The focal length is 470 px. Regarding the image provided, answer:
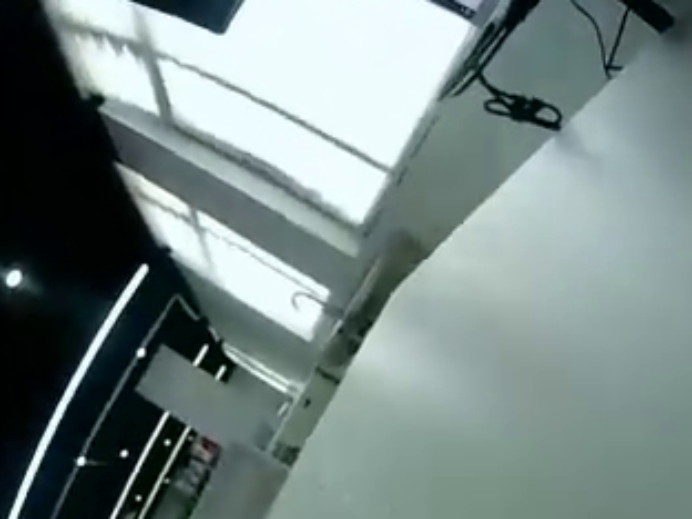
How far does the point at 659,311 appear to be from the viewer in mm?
144

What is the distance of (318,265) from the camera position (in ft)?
8.41

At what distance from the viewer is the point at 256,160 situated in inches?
88.37

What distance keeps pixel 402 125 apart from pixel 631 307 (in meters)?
1.45

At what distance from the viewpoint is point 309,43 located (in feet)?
4.68

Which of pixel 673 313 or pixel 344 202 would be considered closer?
pixel 673 313

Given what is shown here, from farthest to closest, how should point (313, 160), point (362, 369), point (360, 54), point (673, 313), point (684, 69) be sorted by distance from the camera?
point (313, 160)
point (360, 54)
point (362, 369)
point (684, 69)
point (673, 313)

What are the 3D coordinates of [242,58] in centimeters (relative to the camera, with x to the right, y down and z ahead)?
(-39.5, -77.5, 165.1)

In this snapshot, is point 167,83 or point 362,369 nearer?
point 362,369

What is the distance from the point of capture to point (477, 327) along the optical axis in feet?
1.13

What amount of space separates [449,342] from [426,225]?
141.7 centimetres

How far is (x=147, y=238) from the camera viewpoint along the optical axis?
13.780 ft

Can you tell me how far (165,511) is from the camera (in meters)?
4.38

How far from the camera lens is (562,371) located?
0.616 feet

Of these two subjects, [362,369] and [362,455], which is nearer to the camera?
[362,455]

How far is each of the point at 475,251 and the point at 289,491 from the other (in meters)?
0.55

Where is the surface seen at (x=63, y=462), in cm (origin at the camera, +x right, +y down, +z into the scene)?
(-295.9, 190.1, 384.9)

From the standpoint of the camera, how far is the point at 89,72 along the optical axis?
7.295 ft

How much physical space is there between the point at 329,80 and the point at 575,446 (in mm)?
1560

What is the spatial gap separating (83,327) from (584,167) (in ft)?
14.18

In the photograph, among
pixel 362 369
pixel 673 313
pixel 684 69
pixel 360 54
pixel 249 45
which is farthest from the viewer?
pixel 249 45

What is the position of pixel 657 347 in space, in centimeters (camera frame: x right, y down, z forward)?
(10.7, 2.6, 13.4)

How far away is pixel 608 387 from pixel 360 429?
0.42 metres
